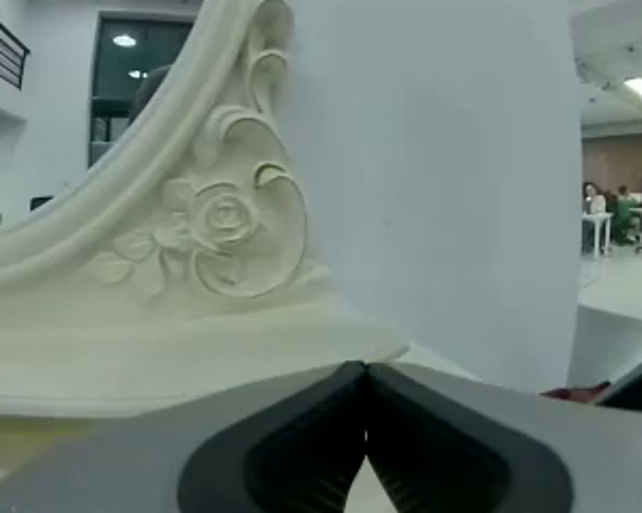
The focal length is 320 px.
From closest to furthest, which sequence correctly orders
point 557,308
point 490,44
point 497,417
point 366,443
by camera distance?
point 497,417 → point 366,443 → point 490,44 → point 557,308

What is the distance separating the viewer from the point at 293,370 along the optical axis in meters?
0.228

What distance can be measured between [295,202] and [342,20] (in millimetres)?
235

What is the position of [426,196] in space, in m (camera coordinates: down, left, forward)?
(-0.082, -0.145, 0.423)

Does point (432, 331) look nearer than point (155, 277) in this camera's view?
No

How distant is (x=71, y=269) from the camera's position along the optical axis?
0.260 m

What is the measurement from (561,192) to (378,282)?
0.512 metres

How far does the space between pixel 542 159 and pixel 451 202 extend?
0.943ft

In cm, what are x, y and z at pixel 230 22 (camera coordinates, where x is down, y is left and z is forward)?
(-21.8, 9.2, 25.7)

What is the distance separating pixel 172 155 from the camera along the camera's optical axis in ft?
0.878

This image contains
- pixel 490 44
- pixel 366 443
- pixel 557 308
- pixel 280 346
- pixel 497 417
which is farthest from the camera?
pixel 557 308

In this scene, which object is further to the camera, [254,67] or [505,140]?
[505,140]

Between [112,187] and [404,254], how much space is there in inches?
13.41

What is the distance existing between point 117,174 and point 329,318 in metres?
0.234

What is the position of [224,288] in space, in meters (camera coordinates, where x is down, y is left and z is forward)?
(0.032, 0.093, 0.311)

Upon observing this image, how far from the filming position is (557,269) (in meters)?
0.609

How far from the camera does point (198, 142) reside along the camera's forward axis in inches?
10.84

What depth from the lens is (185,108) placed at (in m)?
0.261

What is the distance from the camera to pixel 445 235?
0.449 meters

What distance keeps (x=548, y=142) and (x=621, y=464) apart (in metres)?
0.702

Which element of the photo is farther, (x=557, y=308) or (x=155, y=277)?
(x=557, y=308)

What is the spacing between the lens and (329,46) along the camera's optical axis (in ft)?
1.076

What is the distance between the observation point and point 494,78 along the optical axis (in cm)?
44.8
